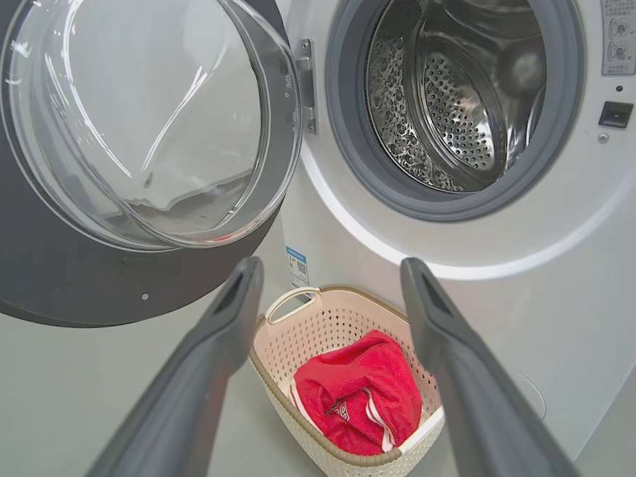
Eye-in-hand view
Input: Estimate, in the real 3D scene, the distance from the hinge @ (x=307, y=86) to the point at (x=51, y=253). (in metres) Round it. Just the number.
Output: 0.38
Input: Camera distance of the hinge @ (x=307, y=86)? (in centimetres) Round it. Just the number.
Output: 51
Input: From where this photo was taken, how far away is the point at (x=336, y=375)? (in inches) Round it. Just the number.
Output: 20
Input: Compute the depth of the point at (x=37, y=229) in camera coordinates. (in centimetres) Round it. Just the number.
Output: 29
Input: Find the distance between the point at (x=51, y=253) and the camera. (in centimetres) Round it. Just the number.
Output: 31
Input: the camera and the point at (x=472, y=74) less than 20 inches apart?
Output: Yes.
